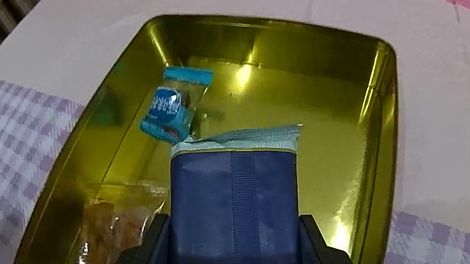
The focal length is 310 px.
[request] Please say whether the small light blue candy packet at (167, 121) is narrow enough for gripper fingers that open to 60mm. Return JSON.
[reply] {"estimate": true}
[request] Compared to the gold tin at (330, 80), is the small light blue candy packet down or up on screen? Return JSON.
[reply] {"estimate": "down"}
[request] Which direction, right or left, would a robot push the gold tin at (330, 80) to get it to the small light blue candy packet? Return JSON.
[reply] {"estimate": "left"}
